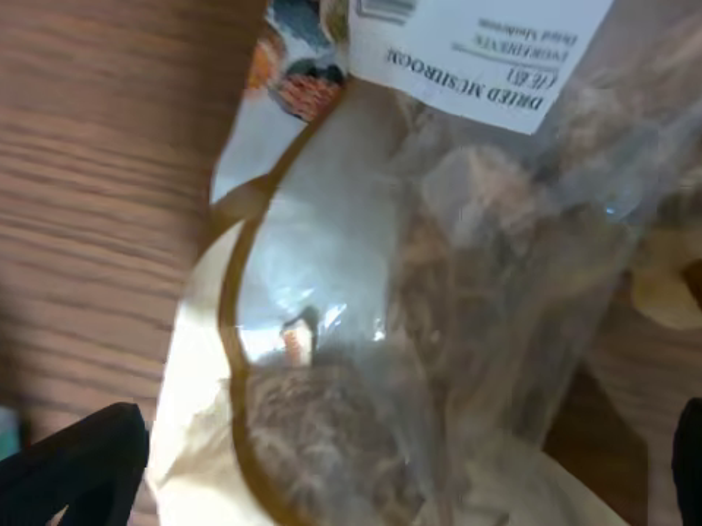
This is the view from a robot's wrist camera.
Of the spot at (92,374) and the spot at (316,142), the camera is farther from the spot at (92,374).
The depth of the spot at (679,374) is 12.2 cm.
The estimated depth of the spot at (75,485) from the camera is 7.6 cm.
